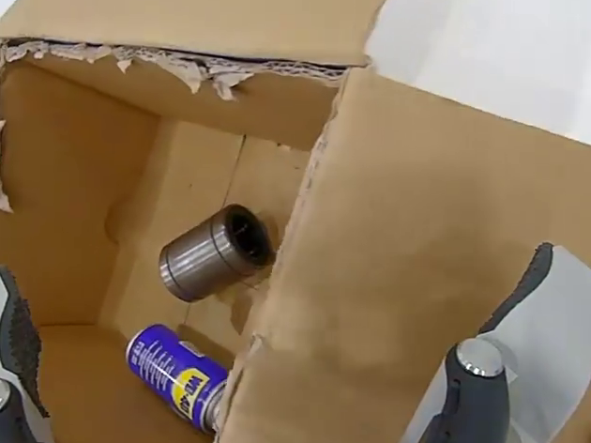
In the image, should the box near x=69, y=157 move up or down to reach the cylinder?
down
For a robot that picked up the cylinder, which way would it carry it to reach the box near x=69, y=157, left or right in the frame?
left
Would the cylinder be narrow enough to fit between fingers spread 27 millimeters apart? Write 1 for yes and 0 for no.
0
